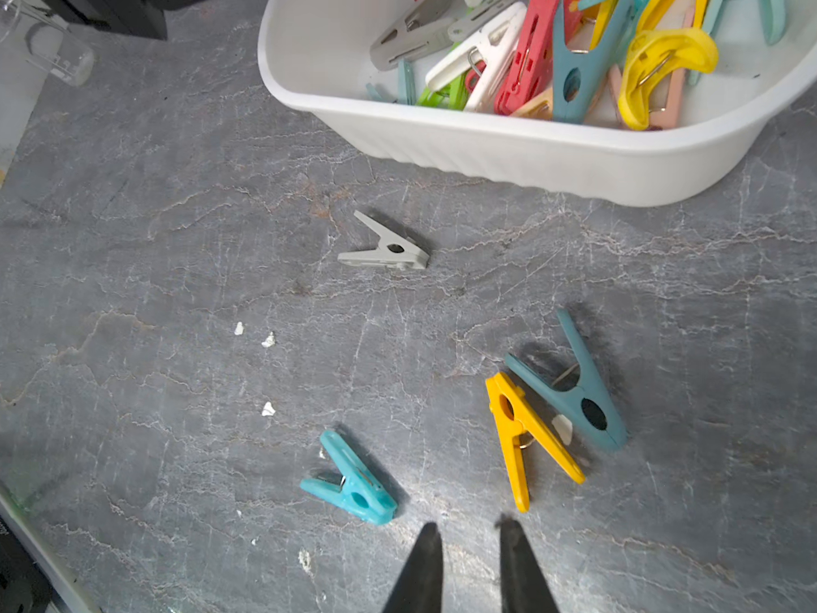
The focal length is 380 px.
1. How far do you have to raise or lower the gripper, in its own frame, to point straight at the white plastic storage box at (622, 166) (cm)? Reply in plain English.
Roughly 7.6 centimeters up.
2. How far does the grey clothespin at (396, 253) lie from the point of view of this shot (cm)? Reply in plain English.
Depth: 21.8 centimeters.
3. What is the remaining forward travel for the fingers to reach the white plastic storage box at (622, 166) (cm)? Reply in plain English.
The white plastic storage box at (622, 166): 7.9 centimeters.
4. aim check on the light teal clothespin at (585, 404), tolerance 3.2 centimeters
no
5. Before grasping the white plastic storage box at (622, 166), should you move the gripper right?
yes
